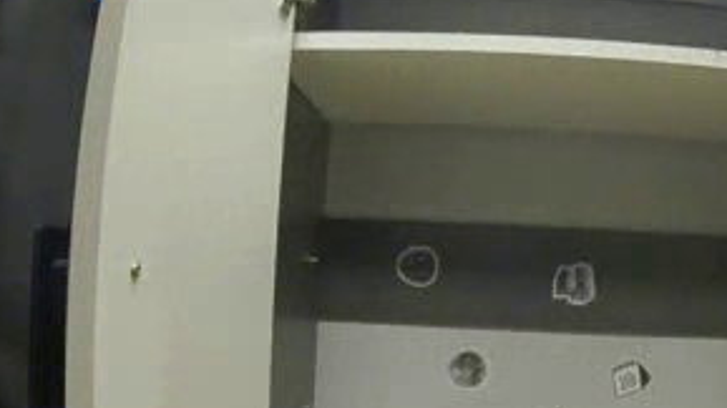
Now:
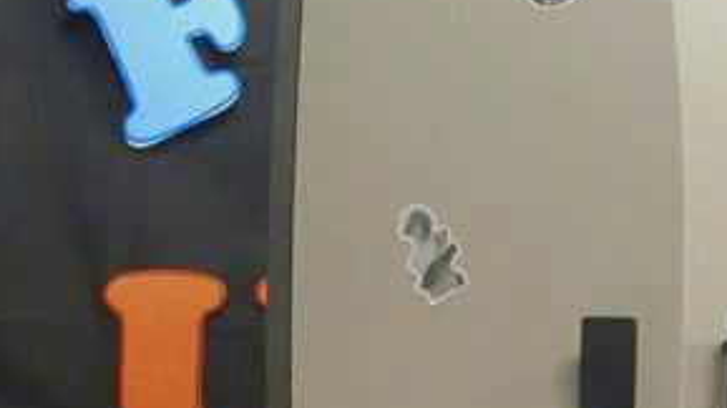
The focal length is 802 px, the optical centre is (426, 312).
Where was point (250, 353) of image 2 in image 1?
hidden
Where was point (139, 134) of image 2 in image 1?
hidden
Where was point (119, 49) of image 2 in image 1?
hidden
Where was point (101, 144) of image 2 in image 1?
hidden
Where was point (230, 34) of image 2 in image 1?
hidden
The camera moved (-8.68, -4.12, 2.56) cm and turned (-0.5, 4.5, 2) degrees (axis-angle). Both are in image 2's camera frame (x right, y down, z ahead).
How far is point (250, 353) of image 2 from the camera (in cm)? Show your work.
Match in image 1: hidden, so can't triangulate
Depth by eye ≈ 98.3 cm
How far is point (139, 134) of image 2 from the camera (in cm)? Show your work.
Match in image 1: hidden, so can't triangulate
Depth by eye ≈ 98.1 cm
